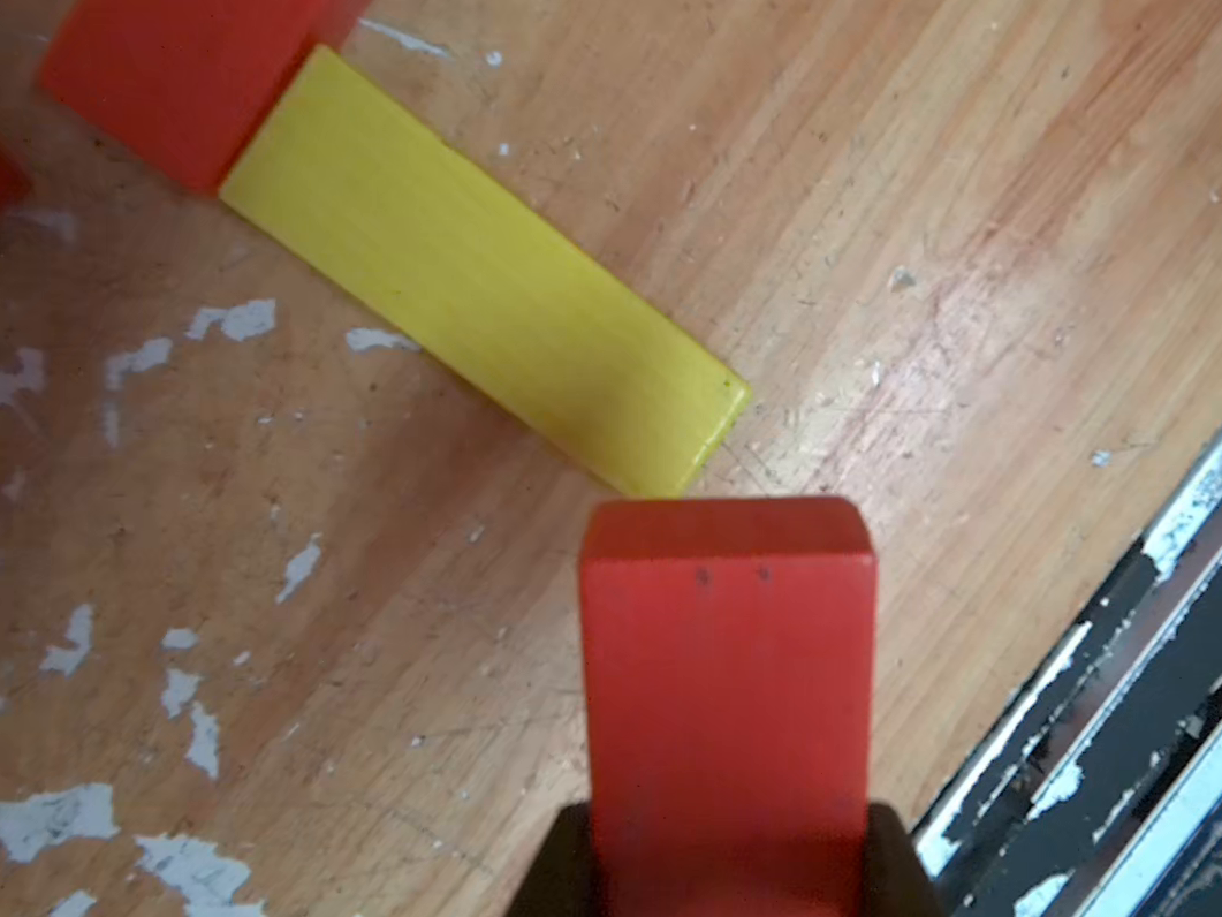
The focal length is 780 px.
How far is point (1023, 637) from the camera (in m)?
0.17
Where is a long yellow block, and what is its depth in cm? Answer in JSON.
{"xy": [387, 210], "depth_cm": 12.7}
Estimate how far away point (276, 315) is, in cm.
13.9
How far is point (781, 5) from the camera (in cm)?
14.5
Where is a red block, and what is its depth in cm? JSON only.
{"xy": [726, 589], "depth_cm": 7.5}
